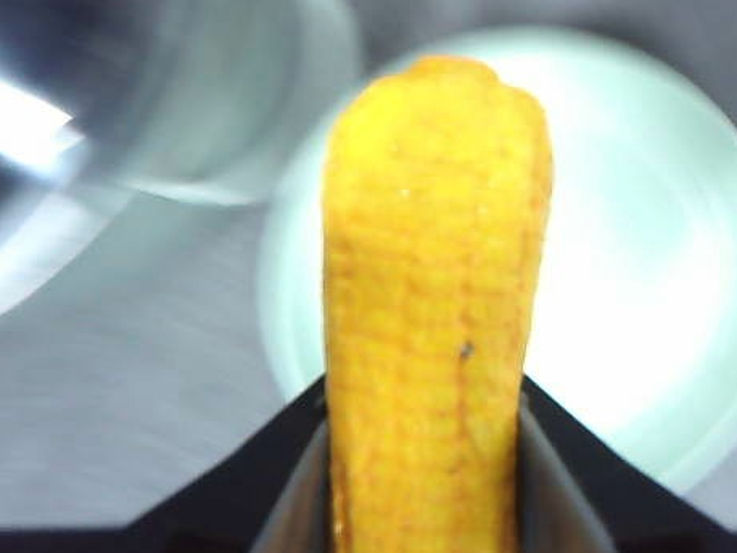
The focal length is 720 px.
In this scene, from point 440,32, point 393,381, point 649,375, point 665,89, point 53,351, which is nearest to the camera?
point 393,381

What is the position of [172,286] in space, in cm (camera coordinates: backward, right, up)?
(-31.2, -8.1, -0.4)

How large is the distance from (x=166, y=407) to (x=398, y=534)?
0.788ft

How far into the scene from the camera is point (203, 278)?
0.310 m

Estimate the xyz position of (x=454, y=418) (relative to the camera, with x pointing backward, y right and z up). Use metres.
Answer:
(-0.100, 0.012, -0.020)

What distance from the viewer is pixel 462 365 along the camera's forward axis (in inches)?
3.92

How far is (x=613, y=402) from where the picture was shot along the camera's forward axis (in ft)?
0.998

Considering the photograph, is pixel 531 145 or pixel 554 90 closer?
pixel 531 145

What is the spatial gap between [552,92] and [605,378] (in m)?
0.122

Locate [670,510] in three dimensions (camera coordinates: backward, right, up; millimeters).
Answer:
(-84, 35, -28)

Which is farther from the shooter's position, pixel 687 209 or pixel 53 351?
pixel 53 351

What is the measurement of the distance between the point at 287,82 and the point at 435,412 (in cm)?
20.4

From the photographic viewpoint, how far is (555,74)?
0.265 meters

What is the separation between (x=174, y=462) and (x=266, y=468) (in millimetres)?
248

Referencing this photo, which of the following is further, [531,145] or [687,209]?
[687,209]

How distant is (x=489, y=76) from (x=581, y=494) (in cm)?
6.1

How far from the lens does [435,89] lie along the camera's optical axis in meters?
0.105

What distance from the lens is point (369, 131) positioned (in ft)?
0.343

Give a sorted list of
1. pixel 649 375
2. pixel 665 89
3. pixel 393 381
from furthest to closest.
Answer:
pixel 649 375 → pixel 665 89 → pixel 393 381

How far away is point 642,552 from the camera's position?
72mm

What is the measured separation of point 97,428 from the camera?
0.326 metres

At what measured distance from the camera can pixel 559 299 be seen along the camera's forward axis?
0.973 ft

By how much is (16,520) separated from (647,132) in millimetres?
315
